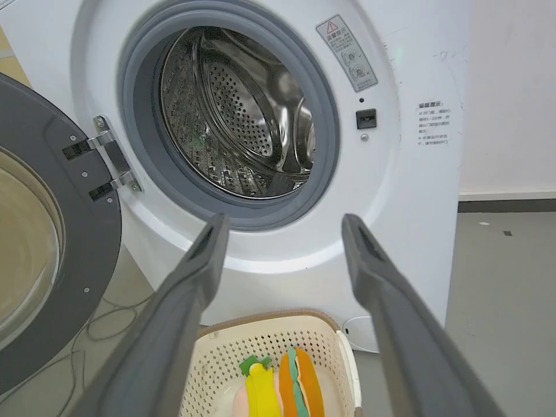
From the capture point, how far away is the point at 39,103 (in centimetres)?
38.2

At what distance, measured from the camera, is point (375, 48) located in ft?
0.936

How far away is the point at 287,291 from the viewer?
518 millimetres

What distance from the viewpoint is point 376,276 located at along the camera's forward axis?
0.268 ft

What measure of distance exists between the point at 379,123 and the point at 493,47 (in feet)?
1.821

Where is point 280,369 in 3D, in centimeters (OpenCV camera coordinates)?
(0.4, 29.0, 51.0)

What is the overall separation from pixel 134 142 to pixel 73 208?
0.137 m

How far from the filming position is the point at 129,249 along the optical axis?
611mm

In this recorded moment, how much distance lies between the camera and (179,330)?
6.8 centimetres

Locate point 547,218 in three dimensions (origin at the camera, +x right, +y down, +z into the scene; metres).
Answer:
(0.750, 0.027, 0.762)

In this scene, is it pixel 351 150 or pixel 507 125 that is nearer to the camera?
pixel 351 150

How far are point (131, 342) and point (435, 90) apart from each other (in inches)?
12.56

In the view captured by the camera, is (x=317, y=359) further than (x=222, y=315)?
No

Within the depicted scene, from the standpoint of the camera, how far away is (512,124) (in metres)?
0.697

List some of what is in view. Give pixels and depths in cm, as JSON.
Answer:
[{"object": "white wall", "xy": [547, 87], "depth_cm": 63.1}, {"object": "door", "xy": [84, 190], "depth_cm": 44.4}]

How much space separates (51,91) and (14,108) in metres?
0.093

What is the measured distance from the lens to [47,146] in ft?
1.305

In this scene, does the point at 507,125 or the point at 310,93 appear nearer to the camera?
the point at 310,93
